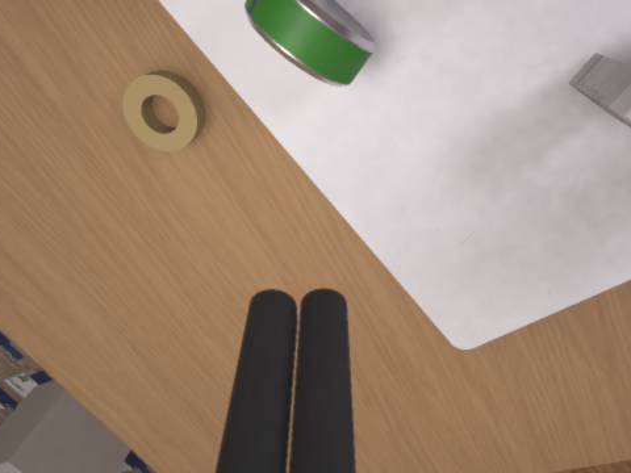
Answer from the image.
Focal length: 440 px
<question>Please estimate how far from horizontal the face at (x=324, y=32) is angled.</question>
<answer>About 15 degrees.</answer>
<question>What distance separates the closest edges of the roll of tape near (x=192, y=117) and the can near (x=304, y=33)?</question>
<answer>About 90 mm.</answer>
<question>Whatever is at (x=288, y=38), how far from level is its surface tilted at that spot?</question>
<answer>About 5 degrees.</answer>
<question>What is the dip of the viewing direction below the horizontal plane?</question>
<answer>About 58 degrees.</answer>
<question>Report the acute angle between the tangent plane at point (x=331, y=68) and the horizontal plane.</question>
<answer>About 39 degrees.</answer>
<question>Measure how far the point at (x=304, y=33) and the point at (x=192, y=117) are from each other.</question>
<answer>About 146 mm.</answer>
